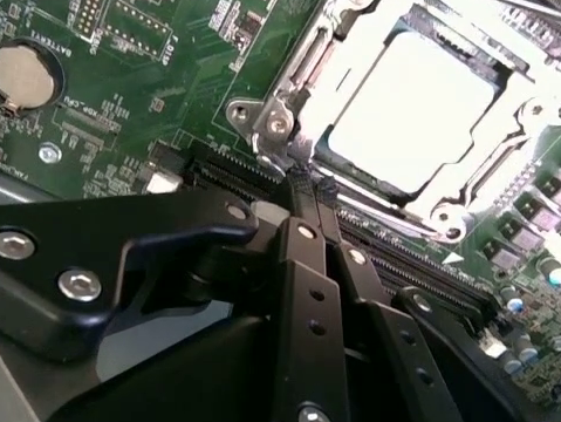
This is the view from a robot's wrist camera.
So how far is the green board seen at column 35, row 12 from the thin silver rod seen at column 517, row 2? [mm]
Answer:
145
Compute the depth of the green board seen at column 35, row 12 in camera coordinates. [mm]
Answer:
142
The thin silver rod seen at column 517, row 2 is how far from the camera? [mm]
Answer:
141
